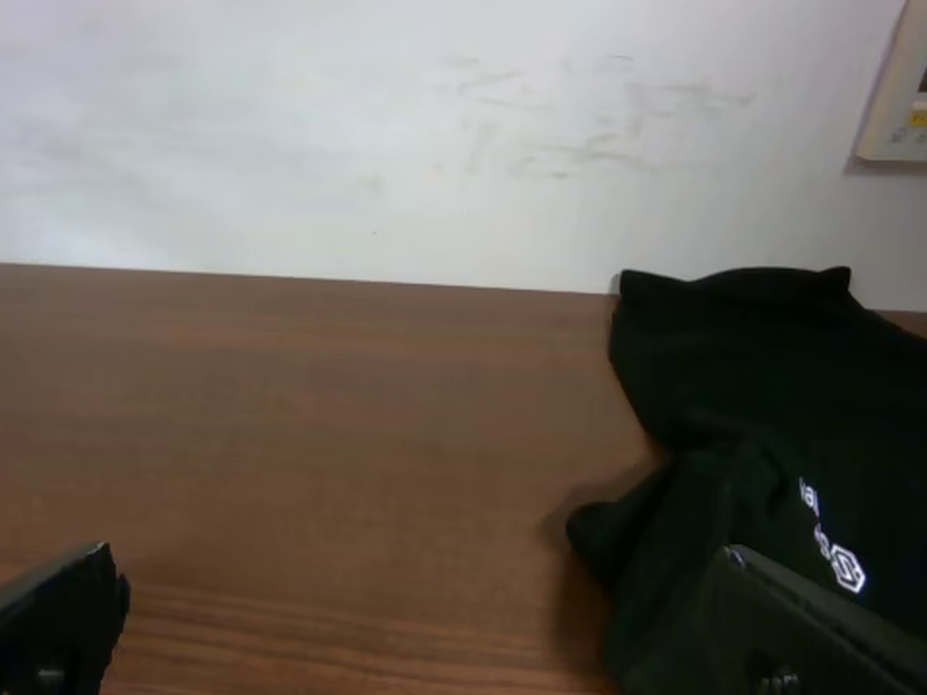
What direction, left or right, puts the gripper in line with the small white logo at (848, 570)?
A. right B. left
A.
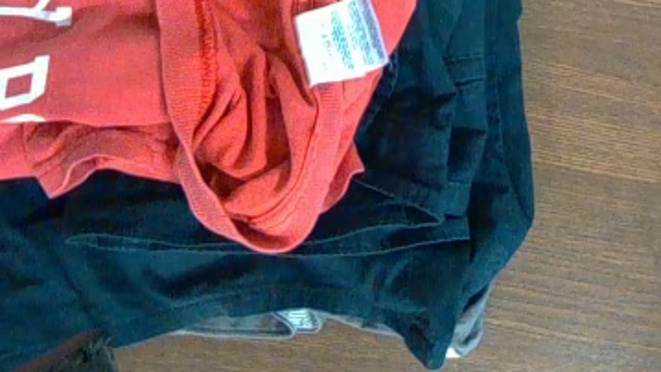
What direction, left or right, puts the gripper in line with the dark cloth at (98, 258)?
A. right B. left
B.
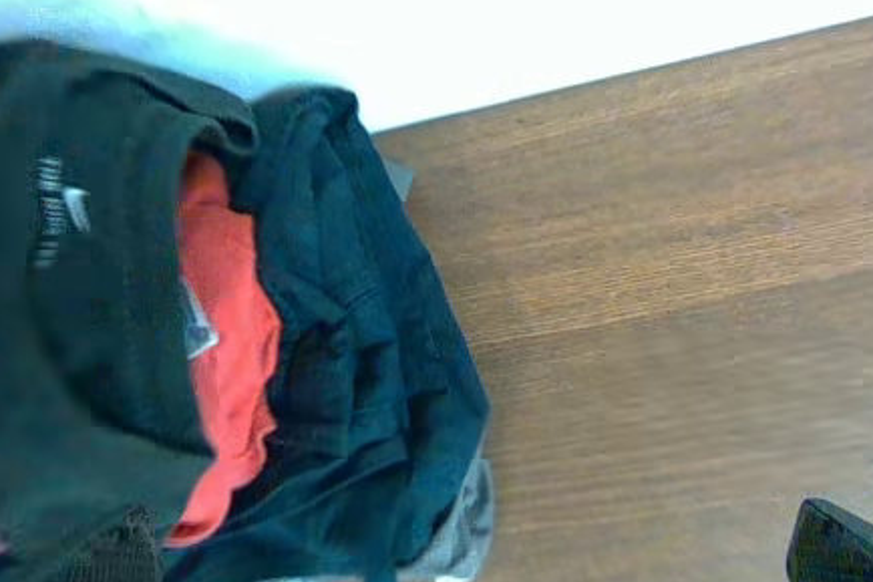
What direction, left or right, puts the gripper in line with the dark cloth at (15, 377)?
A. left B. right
A.
